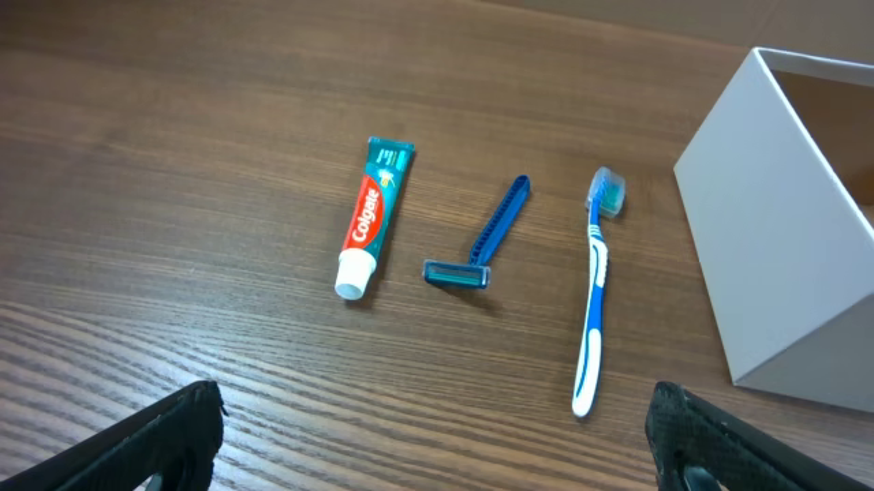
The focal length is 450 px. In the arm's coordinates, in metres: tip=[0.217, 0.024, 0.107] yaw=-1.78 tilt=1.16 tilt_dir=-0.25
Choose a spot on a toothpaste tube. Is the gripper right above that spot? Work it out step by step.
Toothpaste tube: pixel (389, 154)
Where the gripper would land: below the image
Offset right in the image ≈ -0.025 m
Offset up in the image ≈ 0.222 m
Image right, in the arm's axes = (cos(yaw), sin(yaw)) = (cos(-1.78), sin(-1.78)) = (-0.208, -0.978)
Image up, in the arm's axes = (-sin(yaw), cos(yaw)) = (0.978, -0.208)
Move = offset right * image right + offset up * image up = -0.025 * (-0.208, -0.978) + 0.222 * (0.978, -0.208) = (0.222, -0.022) m
Goal = tip + move = (0.217, 0.024) + (0.222, -0.022) = (0.439, 0.002) m
Length of the move = sqrt(0.222^2 + (-0.022)^2) = 0.223 m
Lined up (within 0.02 m)? 0.223 >= 0.02, so no
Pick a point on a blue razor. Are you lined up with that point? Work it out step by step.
Blue razor: pixel (469, 274)
Where the gripper would land: below the image
Offset right in the image ≈ 0.028 m
Offset up in the image ≈ 0.117 m
Image right, in the arm's axes = (cos(yaw), sin(yaw)) = (cos(-1.78), sin(-1.78)) = (-0.208, -0.978)
Image up, in the arm's axes = (-sin(yaw), cos(yaw)) = (0.978, -0.208)
Move = offset right * image right + offset up * image up = 0.028 * (-0.208, -0.978) + 0.117 * (0.978, -0.208) = (0.109, -0.052) m
Goal = tip + move = (0.217, 0.024) + (0.109, -0.052) = (0.326, -0.028) m
Length of the move = sqrt(0.109^2 + (-0.052)^2) = 0.121 m
Lined up (within 0.02 m)? 0.121 >= 0.02, so no
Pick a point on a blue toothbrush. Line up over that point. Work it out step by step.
Blue toothbrush: pixel (605, 199)
Where the gripper would land: below the image
Offset right in the image ≈ 0.129 m
Offset up in the image ≈ 0.191 m
Image right, in the arm's axes = (cos(yaw), sin(yaw)) = (cos(-1.78), sin(-1.78)) = (-0.208, -0.978)
Image up, in the arm's axes = (-sin(yaw), cos(yaw)) = (0.978, -0.208)
Move = offset right * image right + offset up * image up = 0.129 * (-0.208, -0.978) + 0.191 * (0.978, -0.208) = (0.160, -0.166) m
Goal = tip + move = (0.217, 0.024) + (0.160, -0.166) = (0.377, -0.142) m
Length of the move = sqrt(0.160^2 + (-0.166)^2) = 0.231 m
Lined up already (within 0.02 m)? 0.231 >= 0.02, so no
